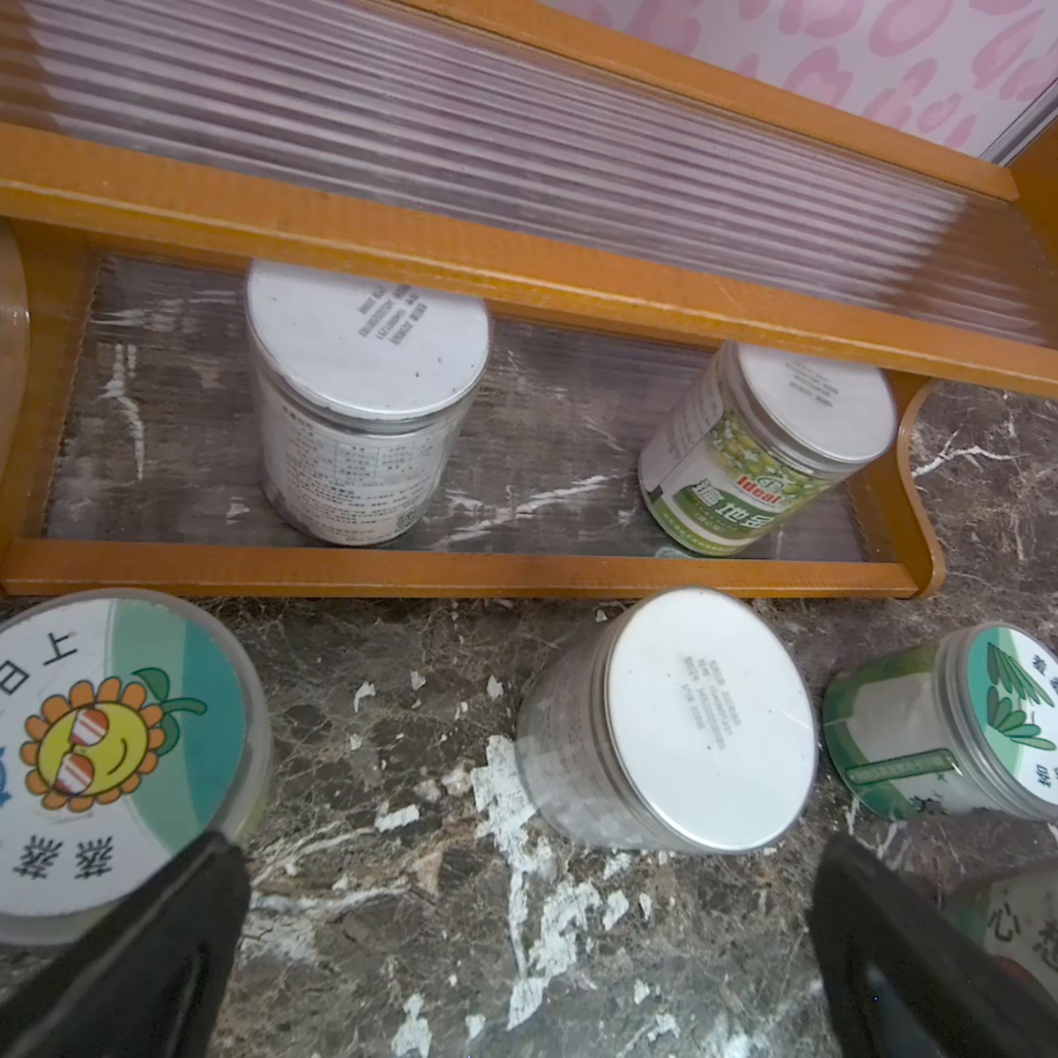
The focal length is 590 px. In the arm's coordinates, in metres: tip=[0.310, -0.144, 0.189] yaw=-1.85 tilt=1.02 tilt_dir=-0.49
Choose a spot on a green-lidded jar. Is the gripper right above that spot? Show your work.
Green-lidded jar: pixel (957, 725)
Where the gripper would land: (388, 878)
Offset right in the image ≈ 0.237 m
Offset up in the image ≈ 0.054 m
Image right, in the arm's axes = (cos(yaw), sin(yaw)) = (cos(-1.85), sin(-1.85)) = (-0.276, -0.961)
Image up, in the arm's axes = (-sin(yaw), cos(yaw)) = (0.961, -0.276)
Move = offset right * image right + offset up * image up = 0.237 * (-0.276, -0.961) + 0.054 * (0.961, -0.276) = (-0.014, -0.243) m
New position = tip + move = (0.310, -0.144) + (-0.014, -0.243) = (0.296, -0.387) m
Distance to move = sqrt((-0.014)^2 + (-0.243)^2) = 0.243 m
Lined up (within 0.02 m)? 0.243 >= 0.02, so no
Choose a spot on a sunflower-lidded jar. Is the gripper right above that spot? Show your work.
Sunflower-lidded jar: pixel (87, 743)
Where the gripper would land: (388, 878)
Offset right in the image ≈ -0.092 m
Offset up in the image ≈ 0.029 m
Image right, in the arm's axes = (cos(yaw), sin(yaw)) = (cos(-1.85), sin(-1.85)) = (-0.276, -0.961)
Image up, in the arm's axes = (-sin(yaw), cos(yaw)) = (0.961, -0.276)
Move = offset right * image right + offset up * image up = -0.092 * (-0.276, -0.961) + 0.029 * (0.961, -0.276) = (0.053, 0.080) m
New position = tip + move = (0.310, -0.144) + (0.053, 0.080) = (0.363, -0.064) m
Distance to move = sqrt(0.053^2 + 0.080^2) = 0.096 m
Lined up (within 0.02 m)? 0.096 >= 0.02, so no
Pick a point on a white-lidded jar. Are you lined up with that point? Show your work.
White-lidded jar: pixel (369, 358)
Where the gripper would land: (388, 878)
Offset right in the image ≈ -0.037 m
Offset up in the image ≈ 0.139 m
Image right, in the arm's axes = (cos(yaw), sin(yaw)) = (cos(-1.85), sin(-1.85)) = (-0.276, -0.961)
Image up, in the arm's axes = (-sin(yaw), cos(yaw)) = (0.961, -0.276)
Move = offset right * image right + offset up * image up = -0.037 * (-0.276, -0.961) + 0.139 * (0.961, -0.276) = (0.144, -0.003) m
New position = tip + move = (0.310, -0.144) + (0.144, -0.003) = (0.454, -0.147) m
Distance to move = sqrt(0.144^2 + (-0.003)^2) = 0.144 m
Lined up (within 0.02 m)? 0.144 >= 0.02, so no
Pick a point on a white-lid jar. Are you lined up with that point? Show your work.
White-lid jar: pixel (781, 420)
Where the gripper would land: (388, 878)
Offset right in the image ≈ 0.132 m
Offset up in the image ≈ 0.156 m
Image right, in the arm's axes = (cos(yaw), sin(yaw)) = (cos(-1.85), sin(-1.85)) = (-0.276, -0.961)
Image up, in the arm's axes = (-sin(yaw), cos(yaw)) = (0.961, -0.276)
Move = offset right * image right + offset up * image up = 0.132 * (-0.276, -0.961) + 0.156 * (0.961, -0.276) = (0.113, -0.170) m
New position = tip + move = (0.310, -0.144) + (0.113, -0.170) = (0.423, -0.314) m
Distance to move = sqrt(0.113^2 + (-0.170)^2) = 0.204 m
Lined up (within 0.02 m)? 0.204 >= 0.02, so no
